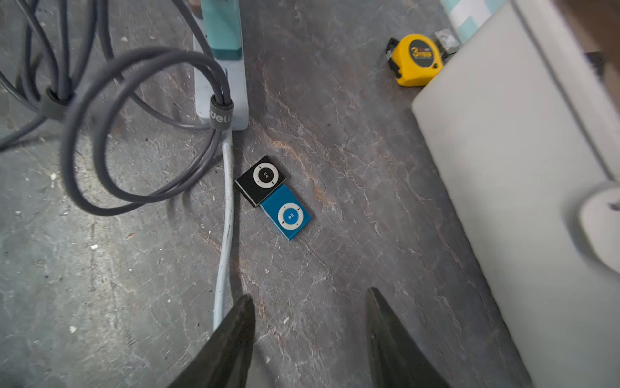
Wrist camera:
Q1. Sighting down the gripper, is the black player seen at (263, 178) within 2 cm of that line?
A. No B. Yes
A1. A. No

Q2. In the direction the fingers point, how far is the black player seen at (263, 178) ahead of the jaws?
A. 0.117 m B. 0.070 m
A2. A. 0.117 m

